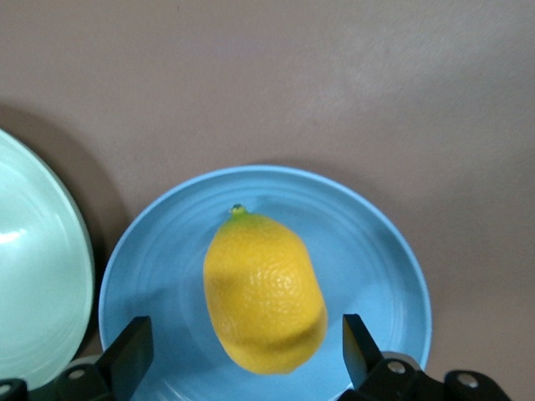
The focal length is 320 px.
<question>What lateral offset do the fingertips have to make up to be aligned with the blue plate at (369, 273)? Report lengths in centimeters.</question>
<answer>7.2 right</answer>
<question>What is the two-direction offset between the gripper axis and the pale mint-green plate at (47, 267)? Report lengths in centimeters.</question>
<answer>13.2 left; 1.2 up</answer>
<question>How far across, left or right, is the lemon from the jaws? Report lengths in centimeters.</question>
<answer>0.8 right</answer>
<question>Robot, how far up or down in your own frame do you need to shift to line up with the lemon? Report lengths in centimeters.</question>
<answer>1.8 up</answer>
